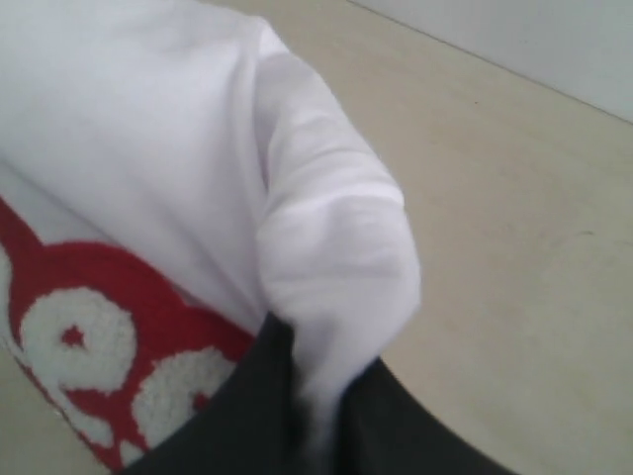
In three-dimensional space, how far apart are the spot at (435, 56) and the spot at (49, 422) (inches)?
roughly 21.8in
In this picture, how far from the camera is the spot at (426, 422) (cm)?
roughly 7.4cm
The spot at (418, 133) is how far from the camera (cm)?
roughly 51.6cm
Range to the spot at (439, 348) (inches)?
roughly 16.4in
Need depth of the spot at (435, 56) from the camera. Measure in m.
roughly 0.553m
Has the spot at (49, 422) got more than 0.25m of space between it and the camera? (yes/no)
yes
